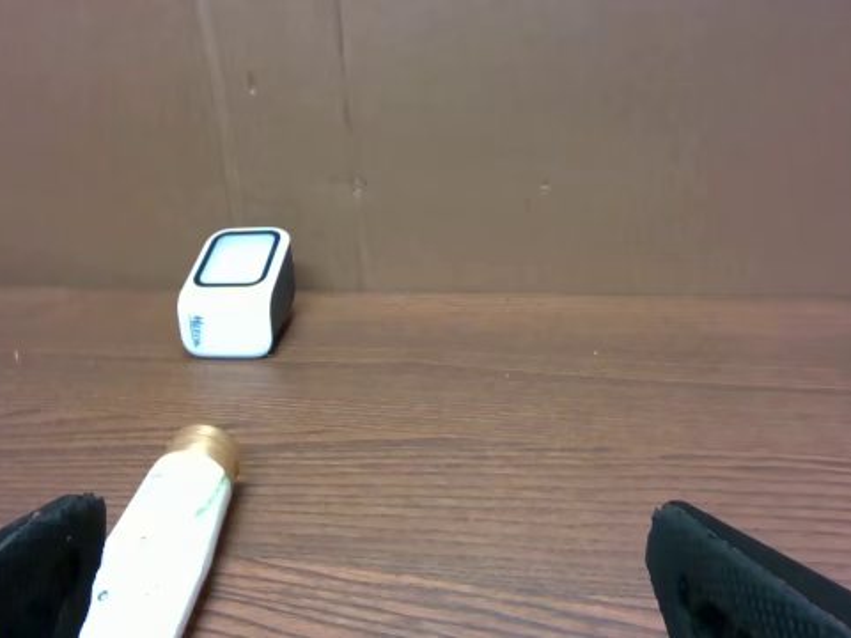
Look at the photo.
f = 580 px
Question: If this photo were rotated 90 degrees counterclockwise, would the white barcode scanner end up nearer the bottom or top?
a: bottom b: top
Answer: a: bottom

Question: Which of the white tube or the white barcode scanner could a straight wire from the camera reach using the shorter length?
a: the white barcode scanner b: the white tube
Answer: b: the white tube

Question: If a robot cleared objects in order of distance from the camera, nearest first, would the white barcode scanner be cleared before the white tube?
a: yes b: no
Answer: b: no

